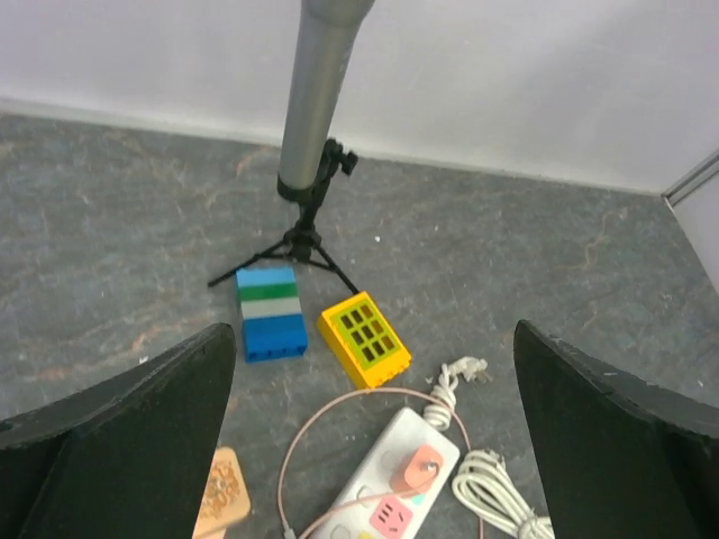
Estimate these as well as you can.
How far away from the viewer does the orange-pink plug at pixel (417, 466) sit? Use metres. Roughly 0.447 metres from the viewpoint.
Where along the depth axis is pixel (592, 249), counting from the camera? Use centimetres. 78.8 centimetres.
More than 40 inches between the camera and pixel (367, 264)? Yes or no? No.
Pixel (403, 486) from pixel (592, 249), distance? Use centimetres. Close to 53.8 centimetres.
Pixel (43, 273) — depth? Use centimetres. Around 51.2 centimetres.
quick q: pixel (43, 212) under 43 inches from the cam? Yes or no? Yes.
